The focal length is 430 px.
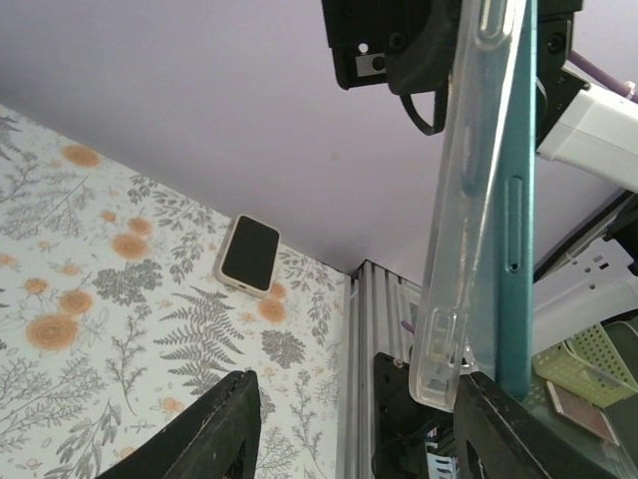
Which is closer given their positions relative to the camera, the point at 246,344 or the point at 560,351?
the point at 246,344

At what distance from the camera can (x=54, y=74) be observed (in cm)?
64.0

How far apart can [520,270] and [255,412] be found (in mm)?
72

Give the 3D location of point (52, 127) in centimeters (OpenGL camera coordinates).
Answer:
(-40.3, 17.0, -67.9)

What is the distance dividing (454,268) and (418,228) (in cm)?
65.6

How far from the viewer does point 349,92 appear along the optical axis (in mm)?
623

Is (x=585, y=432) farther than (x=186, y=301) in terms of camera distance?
Yes

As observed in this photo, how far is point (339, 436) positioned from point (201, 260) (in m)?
0.285

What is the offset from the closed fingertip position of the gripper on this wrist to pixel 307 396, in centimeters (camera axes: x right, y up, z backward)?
(-2.2, -15.4, -42.4)

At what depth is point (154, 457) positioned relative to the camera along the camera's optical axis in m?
0.060

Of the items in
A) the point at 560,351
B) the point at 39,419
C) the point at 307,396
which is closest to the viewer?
the point at 39,419

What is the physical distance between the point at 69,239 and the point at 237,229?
0.727 ft

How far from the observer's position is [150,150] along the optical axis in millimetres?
696

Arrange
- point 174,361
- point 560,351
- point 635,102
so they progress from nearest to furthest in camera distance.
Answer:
point 635,102 → point 174,361 → point 560,351

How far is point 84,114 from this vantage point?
2.200 feet

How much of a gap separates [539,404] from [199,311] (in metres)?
0.613

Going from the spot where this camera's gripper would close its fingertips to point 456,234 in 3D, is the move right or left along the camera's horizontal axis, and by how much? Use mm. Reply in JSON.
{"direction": "right", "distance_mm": 26}

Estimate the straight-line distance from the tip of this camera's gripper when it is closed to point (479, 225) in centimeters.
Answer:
5.0

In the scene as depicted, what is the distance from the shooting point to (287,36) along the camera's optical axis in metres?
0.589

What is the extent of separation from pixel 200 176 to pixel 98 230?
212mm

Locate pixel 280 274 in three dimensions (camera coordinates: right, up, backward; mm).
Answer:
(-56, -53, -653)

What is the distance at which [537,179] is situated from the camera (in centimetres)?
67.7

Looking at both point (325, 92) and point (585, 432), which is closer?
point (325, 92)

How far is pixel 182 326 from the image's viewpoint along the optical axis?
503 mm

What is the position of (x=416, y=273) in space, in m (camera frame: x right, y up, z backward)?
(0.185, -0.065, -0.809)

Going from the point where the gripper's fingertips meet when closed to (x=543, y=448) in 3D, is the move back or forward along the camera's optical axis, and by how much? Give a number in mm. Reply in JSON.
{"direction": "back", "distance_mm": 37}

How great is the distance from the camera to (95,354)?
1.417 feet
